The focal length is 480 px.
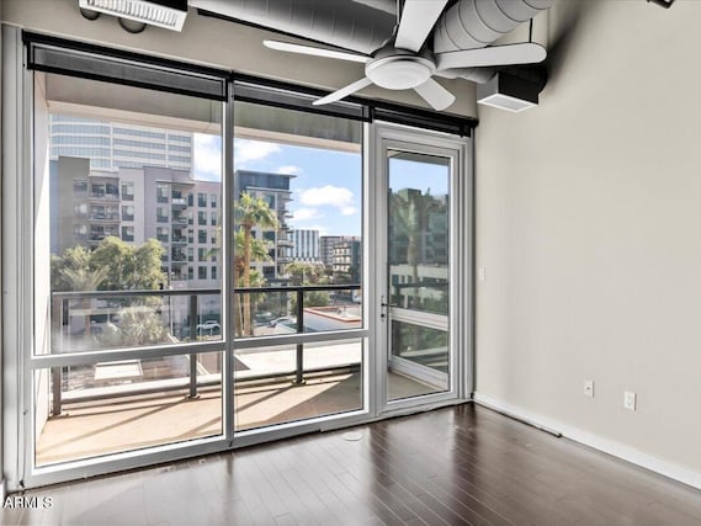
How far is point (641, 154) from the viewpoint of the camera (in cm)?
306

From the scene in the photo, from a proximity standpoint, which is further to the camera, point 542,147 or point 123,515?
point 542,147

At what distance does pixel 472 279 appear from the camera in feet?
14.6

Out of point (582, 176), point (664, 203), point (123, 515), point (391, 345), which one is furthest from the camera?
point (391, 345)

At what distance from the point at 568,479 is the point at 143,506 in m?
2.46

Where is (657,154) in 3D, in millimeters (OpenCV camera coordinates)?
(1937, -684, 2967)

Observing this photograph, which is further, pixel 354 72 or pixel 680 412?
pixel 354 72

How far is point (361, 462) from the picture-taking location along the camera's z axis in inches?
123

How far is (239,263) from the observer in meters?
3.49

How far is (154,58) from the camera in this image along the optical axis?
3096mm

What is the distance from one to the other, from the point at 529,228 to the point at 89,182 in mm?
3242

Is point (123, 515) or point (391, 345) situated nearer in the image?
point (123, 515)

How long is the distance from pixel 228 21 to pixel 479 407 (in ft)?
12.2

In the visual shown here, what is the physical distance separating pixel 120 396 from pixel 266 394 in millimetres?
1114

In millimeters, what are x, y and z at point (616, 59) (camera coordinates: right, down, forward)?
(1815, -1386, 3210)

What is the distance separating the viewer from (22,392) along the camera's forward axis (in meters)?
2.82

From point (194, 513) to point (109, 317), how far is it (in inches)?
52.7

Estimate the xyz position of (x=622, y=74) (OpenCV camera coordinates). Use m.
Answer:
(1.83, -1.27, 3.17)

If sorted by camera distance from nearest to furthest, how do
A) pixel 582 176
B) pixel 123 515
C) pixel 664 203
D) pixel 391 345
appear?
pixel 123 515, pixel 664 203, pixel 582 176, pixel 391 345

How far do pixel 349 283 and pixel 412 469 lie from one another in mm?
1539

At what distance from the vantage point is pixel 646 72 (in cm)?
303

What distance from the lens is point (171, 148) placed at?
3.25 metres

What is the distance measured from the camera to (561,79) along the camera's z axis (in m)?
3.60
